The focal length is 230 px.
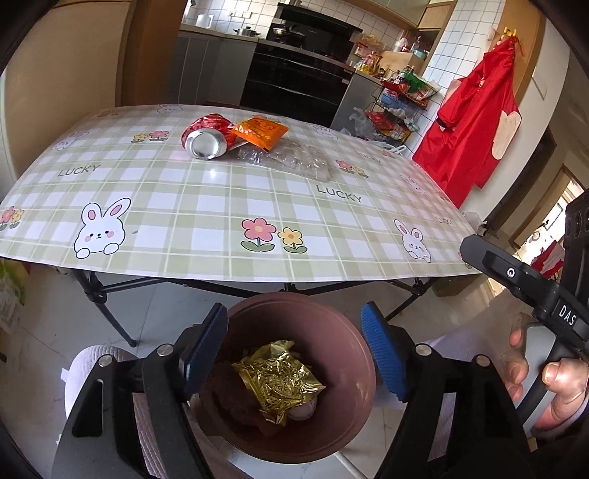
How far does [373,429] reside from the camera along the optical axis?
0.54 meters

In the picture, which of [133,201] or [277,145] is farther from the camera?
[277,145]

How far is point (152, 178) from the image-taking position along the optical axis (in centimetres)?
26.8

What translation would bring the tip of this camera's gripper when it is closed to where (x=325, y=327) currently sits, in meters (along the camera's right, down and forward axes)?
(0.056, 0.107, 0.239)

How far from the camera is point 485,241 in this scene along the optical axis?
10.1 cm

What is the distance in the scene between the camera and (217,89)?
1.67 m

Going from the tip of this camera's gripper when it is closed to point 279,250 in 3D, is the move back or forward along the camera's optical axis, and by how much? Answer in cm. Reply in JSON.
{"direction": "forward", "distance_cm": 12.4}

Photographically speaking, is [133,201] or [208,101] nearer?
[133,201]

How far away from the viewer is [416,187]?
58.1cm

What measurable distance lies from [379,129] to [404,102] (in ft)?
1.00

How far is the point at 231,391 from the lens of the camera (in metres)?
0.31

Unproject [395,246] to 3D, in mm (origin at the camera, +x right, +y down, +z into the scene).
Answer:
(166, 3, 338)

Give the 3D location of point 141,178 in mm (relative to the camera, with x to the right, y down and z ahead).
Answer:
(-217, -95, 261)

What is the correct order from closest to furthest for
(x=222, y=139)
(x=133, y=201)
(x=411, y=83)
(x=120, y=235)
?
(x=120, y=235) < (x=133, y=201) < (x=222, y=139) < (x=411, y=83)

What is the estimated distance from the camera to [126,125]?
1.163 ft

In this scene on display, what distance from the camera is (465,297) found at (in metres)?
1.14

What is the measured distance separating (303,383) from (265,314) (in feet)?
0.47

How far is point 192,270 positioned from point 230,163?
8.46 inches

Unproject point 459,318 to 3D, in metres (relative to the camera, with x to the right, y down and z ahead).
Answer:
(0.971, 0.429, 1.000)

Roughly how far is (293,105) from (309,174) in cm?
188.8

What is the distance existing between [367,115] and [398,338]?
6.041 ft

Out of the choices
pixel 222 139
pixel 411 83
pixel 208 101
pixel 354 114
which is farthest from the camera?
pixel 208 101

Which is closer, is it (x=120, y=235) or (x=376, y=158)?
(x=120, y=235)

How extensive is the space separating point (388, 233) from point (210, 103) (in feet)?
6.99

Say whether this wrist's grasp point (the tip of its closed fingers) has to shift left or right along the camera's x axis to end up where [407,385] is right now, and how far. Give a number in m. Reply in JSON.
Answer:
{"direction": "right", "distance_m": 0.040}

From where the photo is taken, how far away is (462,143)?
68.4 centimetres

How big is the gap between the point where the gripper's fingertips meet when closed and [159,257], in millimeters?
151
